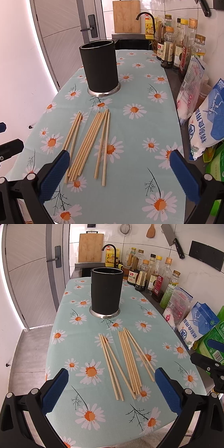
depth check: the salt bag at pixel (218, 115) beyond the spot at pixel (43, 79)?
no
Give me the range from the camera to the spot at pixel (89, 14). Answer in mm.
969 mm, roughly.
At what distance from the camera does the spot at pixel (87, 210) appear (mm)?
168 mm, roughly.
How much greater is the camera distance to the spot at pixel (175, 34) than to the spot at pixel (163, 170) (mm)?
I'd say 180 mm.
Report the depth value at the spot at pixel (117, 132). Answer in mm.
Somewhere near 288 mm.
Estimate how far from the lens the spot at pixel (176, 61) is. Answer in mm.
The depth is 432 mm.
